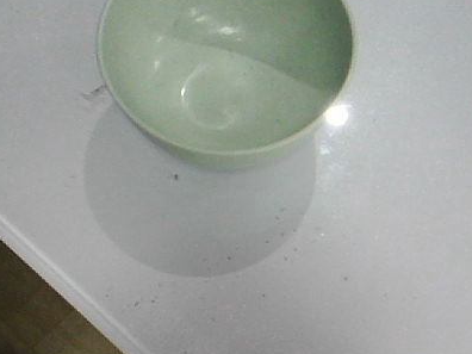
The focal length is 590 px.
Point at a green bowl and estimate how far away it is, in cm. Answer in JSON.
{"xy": [227, 72], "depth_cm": 35.3}
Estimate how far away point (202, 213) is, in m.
0.34
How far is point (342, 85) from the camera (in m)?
0.29
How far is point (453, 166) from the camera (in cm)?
35.4
